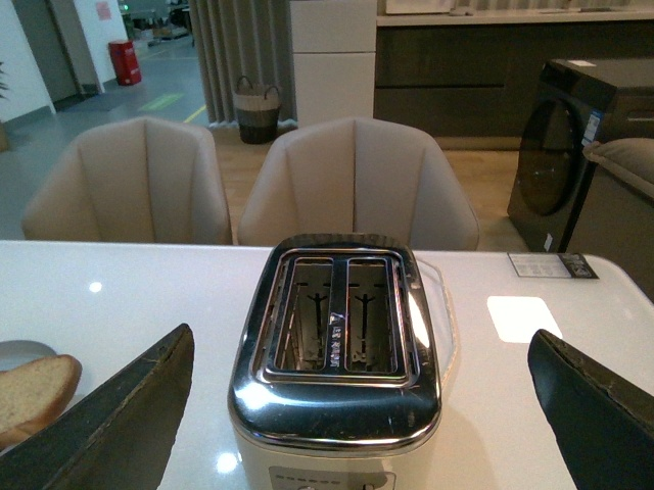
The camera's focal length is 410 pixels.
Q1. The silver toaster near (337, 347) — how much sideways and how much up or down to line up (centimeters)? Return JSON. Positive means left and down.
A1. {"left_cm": 0.0, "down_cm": 15.3}

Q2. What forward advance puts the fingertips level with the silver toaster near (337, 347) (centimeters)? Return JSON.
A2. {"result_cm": 15.8}

